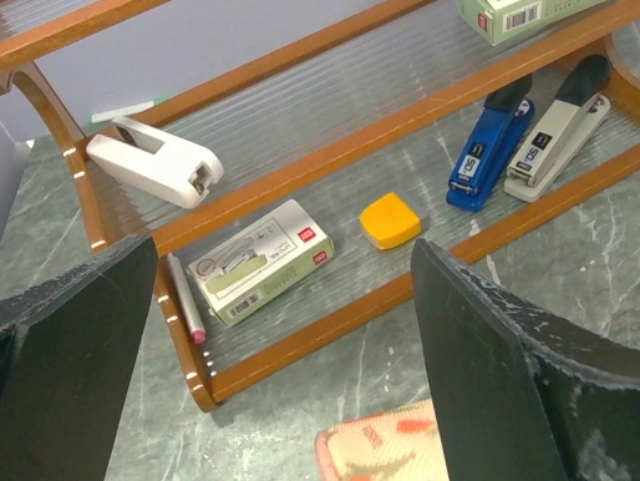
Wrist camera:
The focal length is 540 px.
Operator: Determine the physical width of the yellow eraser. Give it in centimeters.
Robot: about 4.6 cm
